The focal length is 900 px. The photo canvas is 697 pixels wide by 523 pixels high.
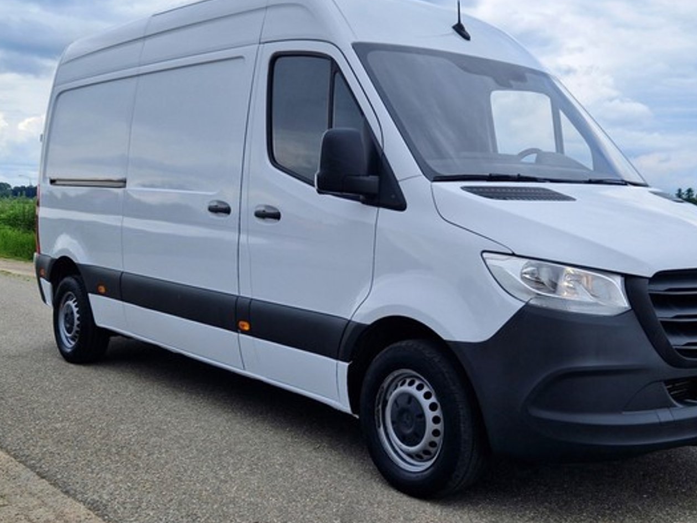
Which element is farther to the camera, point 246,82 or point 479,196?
point 246,82

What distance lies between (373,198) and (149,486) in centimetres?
181

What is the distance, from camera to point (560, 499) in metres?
4.31

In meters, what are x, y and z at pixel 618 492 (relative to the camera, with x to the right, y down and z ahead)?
(1.35, 1.15, 4.41)

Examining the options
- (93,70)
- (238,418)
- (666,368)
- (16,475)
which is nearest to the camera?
(666,368)

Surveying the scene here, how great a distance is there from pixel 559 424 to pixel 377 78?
198cm

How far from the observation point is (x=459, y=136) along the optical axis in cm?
459

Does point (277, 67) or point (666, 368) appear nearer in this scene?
point (666, 368)

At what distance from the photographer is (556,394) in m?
3.76

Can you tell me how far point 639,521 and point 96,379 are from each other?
4487 millimetres

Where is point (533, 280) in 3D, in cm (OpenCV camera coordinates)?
(79, 8, 377)

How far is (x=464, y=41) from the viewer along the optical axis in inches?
206

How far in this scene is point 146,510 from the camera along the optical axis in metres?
4.22

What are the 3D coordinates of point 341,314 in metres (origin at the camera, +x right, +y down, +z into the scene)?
(-0.03, 0.27, 4.65)

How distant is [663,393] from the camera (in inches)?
150

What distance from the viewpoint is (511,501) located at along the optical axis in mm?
4273

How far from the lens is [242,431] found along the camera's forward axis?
5.53 meters

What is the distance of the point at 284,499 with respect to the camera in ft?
14.3

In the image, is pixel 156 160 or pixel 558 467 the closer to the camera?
pixel 558 467

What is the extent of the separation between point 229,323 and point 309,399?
0.89m

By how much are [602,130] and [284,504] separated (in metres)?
3.00

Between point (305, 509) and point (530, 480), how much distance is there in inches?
46.7

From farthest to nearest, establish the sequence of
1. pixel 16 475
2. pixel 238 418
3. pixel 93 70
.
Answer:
1. pixel 93 70
2. pixel 238 418
3. pixel 16 475
